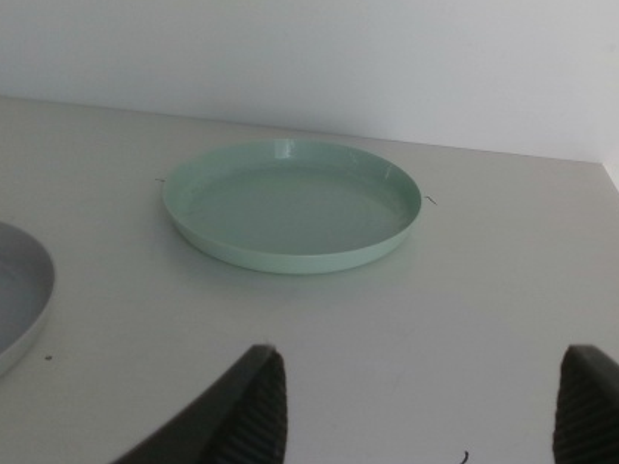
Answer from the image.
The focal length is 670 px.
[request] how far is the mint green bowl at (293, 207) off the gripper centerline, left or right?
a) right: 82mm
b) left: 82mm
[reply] b
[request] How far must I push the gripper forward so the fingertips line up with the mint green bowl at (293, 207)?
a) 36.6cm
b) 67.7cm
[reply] a
